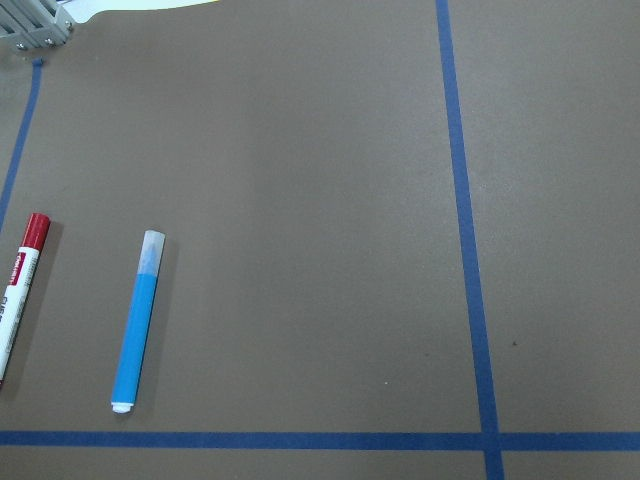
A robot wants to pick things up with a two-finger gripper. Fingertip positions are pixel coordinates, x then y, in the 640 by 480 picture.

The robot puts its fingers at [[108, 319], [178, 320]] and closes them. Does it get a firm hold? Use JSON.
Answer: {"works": true}

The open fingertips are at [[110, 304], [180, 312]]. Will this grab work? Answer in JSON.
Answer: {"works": true}

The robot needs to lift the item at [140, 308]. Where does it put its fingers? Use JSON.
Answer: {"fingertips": [[123, 317], [164, 317]]}

